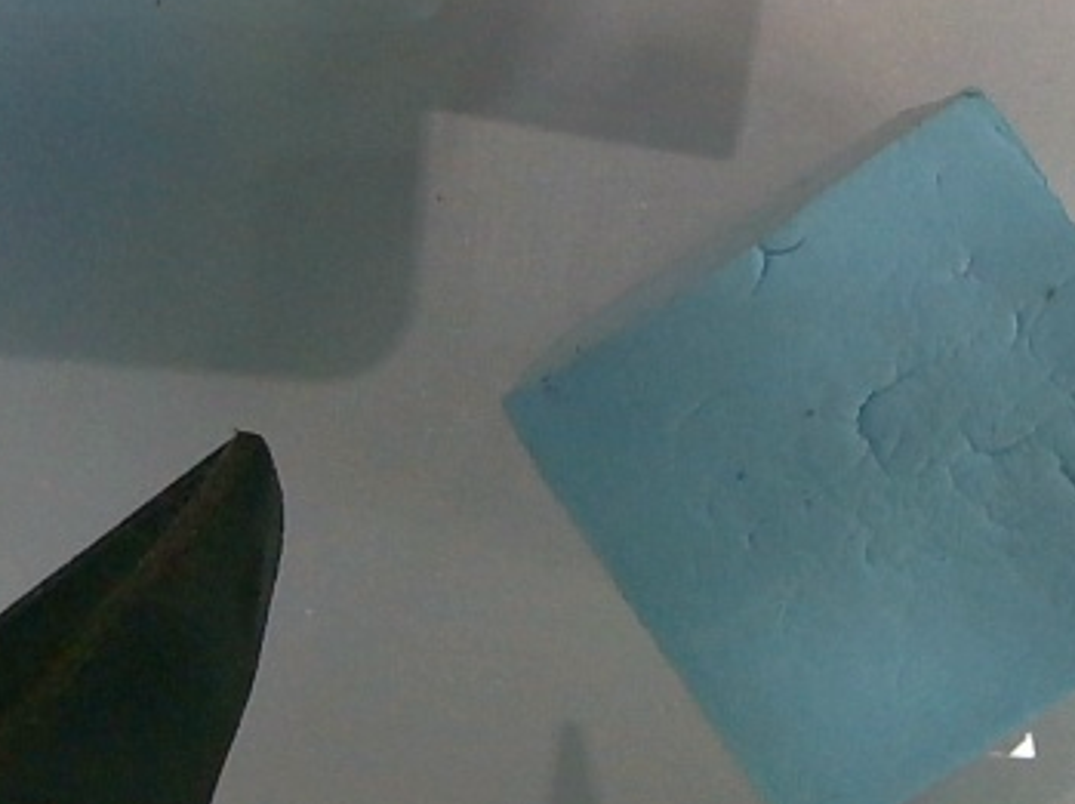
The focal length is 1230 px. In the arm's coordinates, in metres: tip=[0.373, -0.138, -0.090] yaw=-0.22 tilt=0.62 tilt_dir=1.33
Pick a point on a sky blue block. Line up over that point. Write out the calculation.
Sky blue block: pixel (885, 463)
Where the gripper would land: (725, 453)
Gap right in the image ≈ 0.016 m
Gap up in the image ≈ 0.000 m
Image right, in the arm's axes = (cos(yaw), sin(yaw)) = (cos(-0.22), sin(-0.22)) = (0.976, -0.218)
Image up, in the arm's axes = (-sin(yaw), cos(yaw)) = (0.218, 0.976)
Move = gap right × image right + gap up × image up = 0.016 × (0.976, -0.218) + 0.000 × (0.218, 0.976) = (0.016, -0.003) m
New position = tip + move = (0.373, -0.138) + (0.016, -0.003) = (0.389, -0.141) m
Distance to move = √(0.016² + (-0.003)²) = 0.016 m
Lined up already (within 0.02 m)? 0.016 < 0.02, so yes
